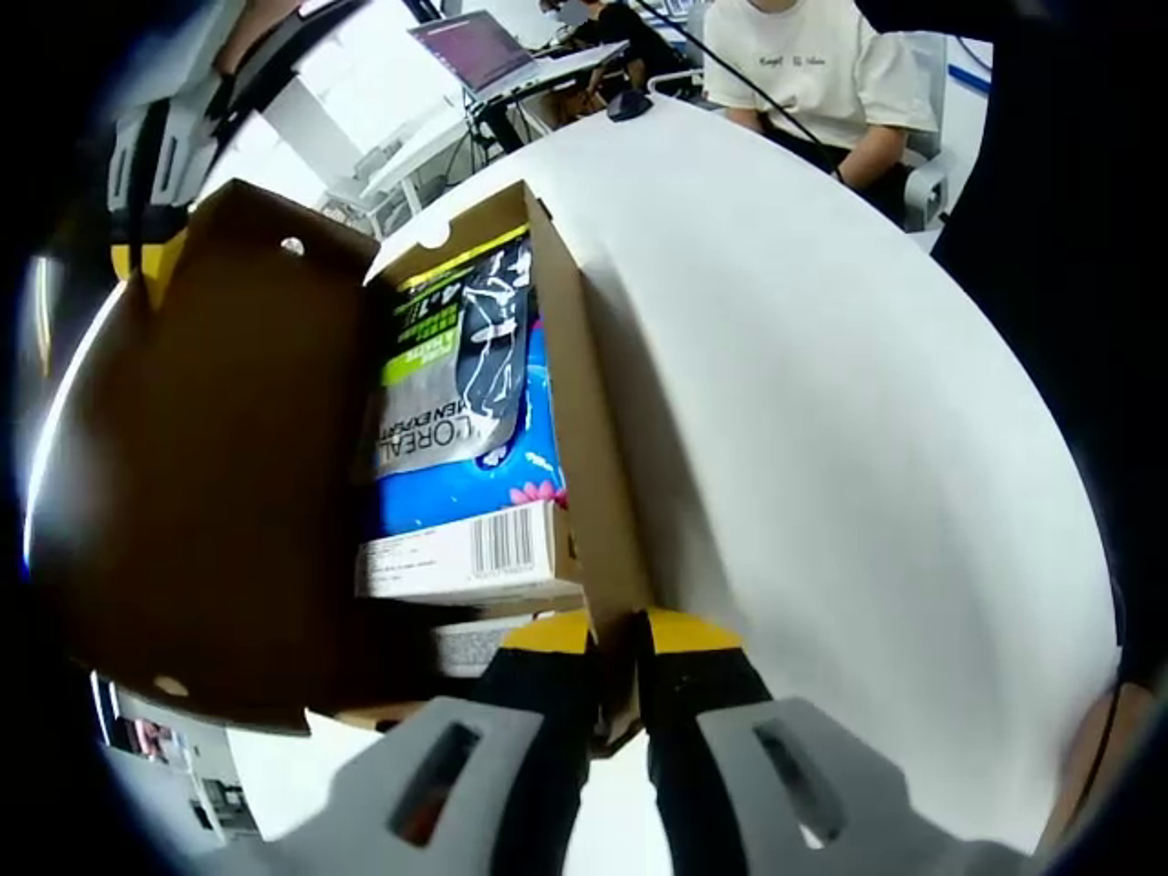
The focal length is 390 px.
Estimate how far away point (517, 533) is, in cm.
13.1
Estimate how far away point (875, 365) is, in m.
0.171
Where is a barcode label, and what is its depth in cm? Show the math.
Location: (500, 537)
Edges: (506, 511), (506, 572)
Size in the image = 572 - 511 = 61 px
True size ≈ 2.2 cm
Distance from the camera = focal length · true size / size in the image = 390 · 2.2 / 61 = 14.1 cm
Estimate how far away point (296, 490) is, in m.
0.151
